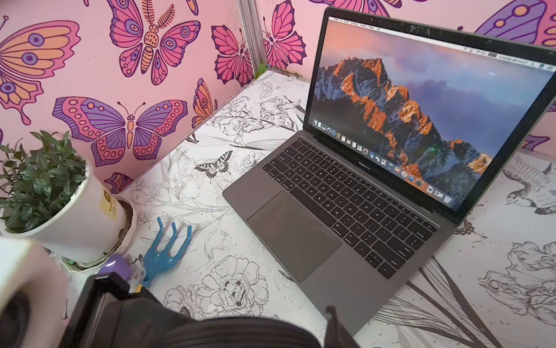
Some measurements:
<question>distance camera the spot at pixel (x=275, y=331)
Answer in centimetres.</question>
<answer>approx. 7.1cm</answer>
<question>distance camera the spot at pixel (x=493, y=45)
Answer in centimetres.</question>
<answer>approx. 31.5cm</answer>
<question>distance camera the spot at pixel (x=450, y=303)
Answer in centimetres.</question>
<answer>approx. 34.7cm</answer>
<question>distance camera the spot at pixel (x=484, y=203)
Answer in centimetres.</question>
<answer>approx. 42.1cm</answer>
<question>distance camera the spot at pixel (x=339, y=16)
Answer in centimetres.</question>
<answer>approx. 43.2cm</answer>
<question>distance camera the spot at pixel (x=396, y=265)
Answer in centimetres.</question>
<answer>approx. 37.4cm</answer>
